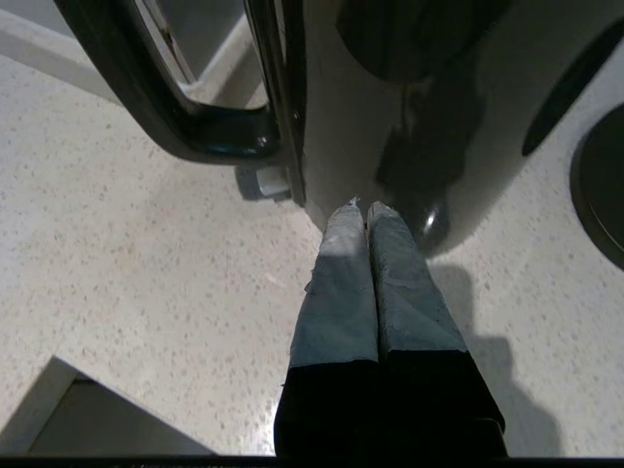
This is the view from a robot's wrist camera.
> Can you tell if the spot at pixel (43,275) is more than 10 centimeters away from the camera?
yep
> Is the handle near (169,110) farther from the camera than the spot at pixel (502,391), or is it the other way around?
the spot at pixel (502,391)
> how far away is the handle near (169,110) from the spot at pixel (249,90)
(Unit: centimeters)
about 16.1 centimeters
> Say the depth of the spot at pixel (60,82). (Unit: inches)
about 13.7 inches
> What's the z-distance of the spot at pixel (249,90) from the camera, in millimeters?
about 323 millimeters
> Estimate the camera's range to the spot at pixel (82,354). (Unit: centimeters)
about 27.5 centimeters
